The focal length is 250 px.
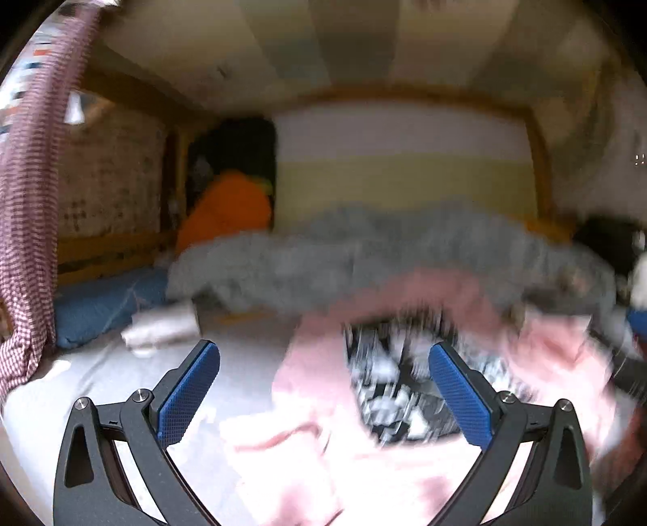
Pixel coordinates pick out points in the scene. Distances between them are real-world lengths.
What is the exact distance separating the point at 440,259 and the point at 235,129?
111.3 centimetres

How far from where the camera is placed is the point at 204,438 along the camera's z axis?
0.206 meters

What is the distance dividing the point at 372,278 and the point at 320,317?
0.174 meters

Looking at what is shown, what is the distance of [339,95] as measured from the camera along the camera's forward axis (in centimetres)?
98.5

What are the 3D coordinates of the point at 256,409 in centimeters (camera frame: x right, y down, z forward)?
(-8.3, 17.5, 27.1)

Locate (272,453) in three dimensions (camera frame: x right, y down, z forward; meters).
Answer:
(-0.050, 0.186, 0.199)

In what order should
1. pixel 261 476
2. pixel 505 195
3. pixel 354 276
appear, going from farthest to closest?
pixel 505 195, pixel 354 276, pixel 261 476

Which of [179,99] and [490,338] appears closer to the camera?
[490,338]

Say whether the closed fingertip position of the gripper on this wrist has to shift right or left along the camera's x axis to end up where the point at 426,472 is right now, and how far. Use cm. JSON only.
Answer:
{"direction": "right", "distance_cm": 9.5}

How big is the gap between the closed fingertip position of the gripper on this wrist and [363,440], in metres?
0.173

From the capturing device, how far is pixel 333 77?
30.80 inches

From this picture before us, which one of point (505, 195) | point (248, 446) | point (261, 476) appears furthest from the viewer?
point (505, 195)

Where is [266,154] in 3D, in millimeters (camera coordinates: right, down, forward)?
(-268, -558, 1090)

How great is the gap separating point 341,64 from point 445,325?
904 millimetres

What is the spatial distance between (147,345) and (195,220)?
71.3cm

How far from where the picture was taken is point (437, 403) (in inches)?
9.96

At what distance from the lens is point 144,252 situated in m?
0.926

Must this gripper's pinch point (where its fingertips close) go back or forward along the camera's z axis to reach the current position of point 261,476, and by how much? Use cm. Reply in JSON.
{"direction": "forward", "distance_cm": 3.6}

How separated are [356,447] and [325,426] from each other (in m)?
0.049

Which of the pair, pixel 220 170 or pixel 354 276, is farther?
pixel 220 170

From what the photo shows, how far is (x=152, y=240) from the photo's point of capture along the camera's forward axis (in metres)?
0.978

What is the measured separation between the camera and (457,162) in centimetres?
101.3

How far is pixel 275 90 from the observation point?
0.839m

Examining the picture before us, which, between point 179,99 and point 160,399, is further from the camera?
point 179,99

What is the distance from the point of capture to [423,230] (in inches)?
34.90

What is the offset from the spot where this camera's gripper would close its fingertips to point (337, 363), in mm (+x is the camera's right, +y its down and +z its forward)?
(25, 118, 260)

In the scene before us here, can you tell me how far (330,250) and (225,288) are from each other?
0.338 meters
